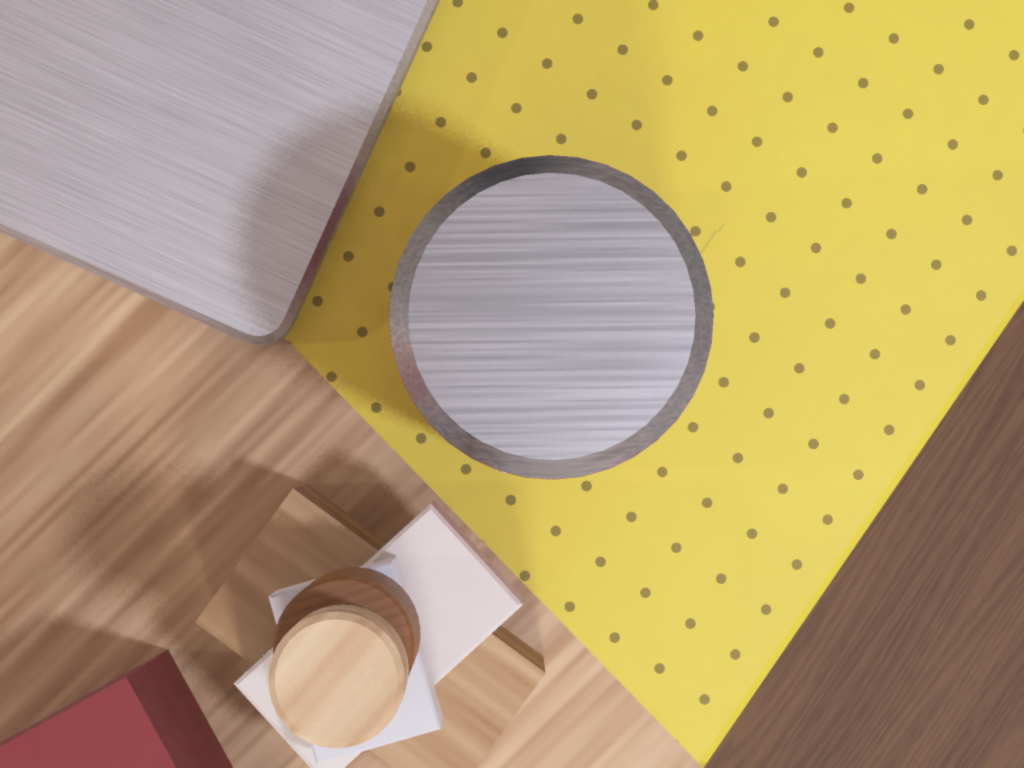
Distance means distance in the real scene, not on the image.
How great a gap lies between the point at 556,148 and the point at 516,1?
0.038 meters

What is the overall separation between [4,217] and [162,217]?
39mm

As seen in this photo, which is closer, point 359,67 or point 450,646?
point 450,646

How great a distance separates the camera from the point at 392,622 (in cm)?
51.4

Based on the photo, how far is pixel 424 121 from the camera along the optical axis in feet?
2.111

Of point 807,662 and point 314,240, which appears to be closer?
point 314,240

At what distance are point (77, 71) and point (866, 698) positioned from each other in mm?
797

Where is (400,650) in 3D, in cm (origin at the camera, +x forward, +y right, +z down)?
(49.9, -2.2, 5.2)

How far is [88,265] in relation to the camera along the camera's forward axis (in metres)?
0.631

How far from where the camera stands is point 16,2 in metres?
0.632

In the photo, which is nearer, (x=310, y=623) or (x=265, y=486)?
(x=310, y=623)

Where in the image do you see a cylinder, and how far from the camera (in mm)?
(338, 676), 492 mm

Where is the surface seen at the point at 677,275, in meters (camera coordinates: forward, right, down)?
(0.521, 0.033, -0.022)

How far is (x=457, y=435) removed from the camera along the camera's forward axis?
52.2cm

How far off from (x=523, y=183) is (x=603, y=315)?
0.102 feet

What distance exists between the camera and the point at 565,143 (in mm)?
643

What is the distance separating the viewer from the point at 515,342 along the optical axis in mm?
521

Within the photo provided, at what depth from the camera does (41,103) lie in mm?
631
